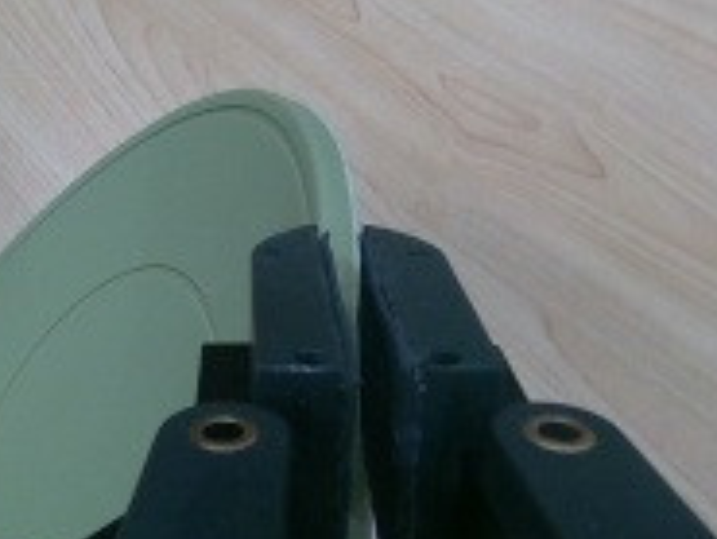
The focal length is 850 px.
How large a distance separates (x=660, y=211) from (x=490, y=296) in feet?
0.18

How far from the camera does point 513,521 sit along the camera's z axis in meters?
0.07

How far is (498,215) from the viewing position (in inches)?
9.75

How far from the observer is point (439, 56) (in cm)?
28.0

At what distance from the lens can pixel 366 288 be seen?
102 millimetres

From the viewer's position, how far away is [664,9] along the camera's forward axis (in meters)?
0.29

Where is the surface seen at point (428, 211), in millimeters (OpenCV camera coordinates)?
(19, -17, 248)

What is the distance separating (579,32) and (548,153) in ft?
0.17

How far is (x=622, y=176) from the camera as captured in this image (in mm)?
254

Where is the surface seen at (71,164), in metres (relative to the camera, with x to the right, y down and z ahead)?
(-0.092, -0.034, 0.261)

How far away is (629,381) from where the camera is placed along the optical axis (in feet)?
0.73

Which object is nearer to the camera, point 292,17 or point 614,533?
point 614,533

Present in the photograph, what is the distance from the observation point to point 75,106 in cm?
27.2

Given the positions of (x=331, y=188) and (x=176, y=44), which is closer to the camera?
(x=331, y=188)

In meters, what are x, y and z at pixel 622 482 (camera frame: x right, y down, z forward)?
(0.020, 0.016, 0.068)

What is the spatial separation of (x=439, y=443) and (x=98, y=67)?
23.8cm

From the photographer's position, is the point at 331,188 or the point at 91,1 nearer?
the point at 331,188

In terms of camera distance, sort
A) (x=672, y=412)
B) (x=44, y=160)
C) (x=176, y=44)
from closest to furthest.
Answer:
(x=672, y=412) → (x=44, y=160) → (x=176, y=44)

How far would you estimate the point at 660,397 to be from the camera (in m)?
0.22

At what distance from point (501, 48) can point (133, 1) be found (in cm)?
13.1

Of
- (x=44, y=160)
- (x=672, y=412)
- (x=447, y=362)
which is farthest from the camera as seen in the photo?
(x=44, y=160)

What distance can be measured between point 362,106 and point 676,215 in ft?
0.32

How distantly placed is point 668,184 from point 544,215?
37mm
